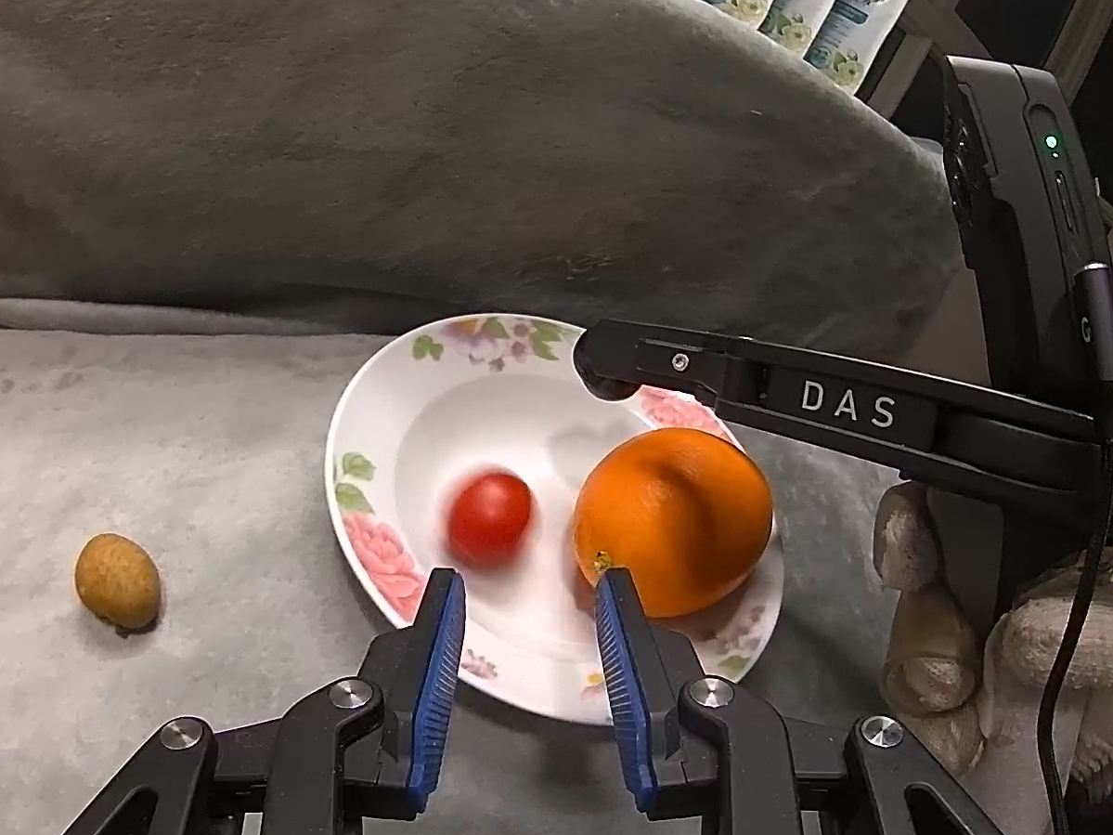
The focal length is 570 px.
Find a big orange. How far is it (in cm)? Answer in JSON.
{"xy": [673, 506], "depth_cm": 16.8}
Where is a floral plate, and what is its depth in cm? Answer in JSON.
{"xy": [461, 397], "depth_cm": 23.2}
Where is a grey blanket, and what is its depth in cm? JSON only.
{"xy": [312, 99], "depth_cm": 17.0}
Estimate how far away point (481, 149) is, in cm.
20.7
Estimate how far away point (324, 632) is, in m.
0.163
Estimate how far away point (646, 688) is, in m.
0.082
